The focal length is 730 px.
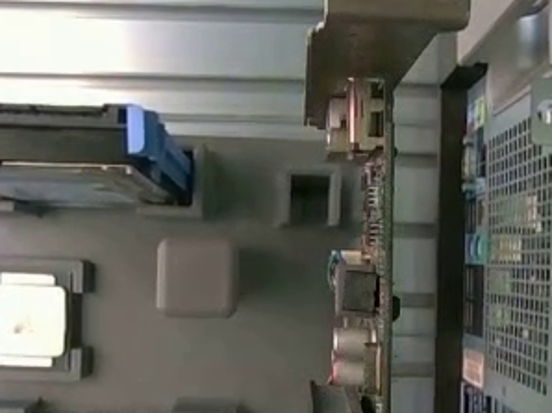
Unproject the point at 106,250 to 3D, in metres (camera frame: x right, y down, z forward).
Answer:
(-0.093, 0.025, 0.407)

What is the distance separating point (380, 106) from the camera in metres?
0.150

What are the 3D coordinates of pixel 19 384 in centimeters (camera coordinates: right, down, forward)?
(-14.1, 9.8, 39.9)

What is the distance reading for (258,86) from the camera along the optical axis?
1.380 ft

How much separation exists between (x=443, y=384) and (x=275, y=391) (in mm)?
94

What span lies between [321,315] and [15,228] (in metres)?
0.175

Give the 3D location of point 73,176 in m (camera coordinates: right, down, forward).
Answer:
(-0.075, -0.010, 0.278)

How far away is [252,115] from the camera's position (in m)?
0.419

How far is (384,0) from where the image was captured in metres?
0.126

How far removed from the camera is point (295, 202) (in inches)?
14.85

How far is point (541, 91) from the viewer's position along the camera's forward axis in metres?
0.262

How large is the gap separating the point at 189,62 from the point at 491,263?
0.660 ft

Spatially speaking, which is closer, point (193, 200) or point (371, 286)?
point (371, 286)

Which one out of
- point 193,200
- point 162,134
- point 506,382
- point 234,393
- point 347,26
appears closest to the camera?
point 347,26

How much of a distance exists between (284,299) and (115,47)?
6.67 inches

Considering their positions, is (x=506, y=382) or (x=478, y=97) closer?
(x=506, y=382)

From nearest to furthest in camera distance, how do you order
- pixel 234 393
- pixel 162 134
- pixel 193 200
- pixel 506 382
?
1. pixel 162 134
2. pixel 506 382
3. pixel 193 200
4. pixel 234 393

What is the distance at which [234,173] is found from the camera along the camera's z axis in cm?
41.1

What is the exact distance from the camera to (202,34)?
1.389 ft

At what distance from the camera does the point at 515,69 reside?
13.45 inches

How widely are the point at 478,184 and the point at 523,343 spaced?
10.3cm

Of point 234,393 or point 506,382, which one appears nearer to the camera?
point 506,382

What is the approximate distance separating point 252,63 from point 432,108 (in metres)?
0.104
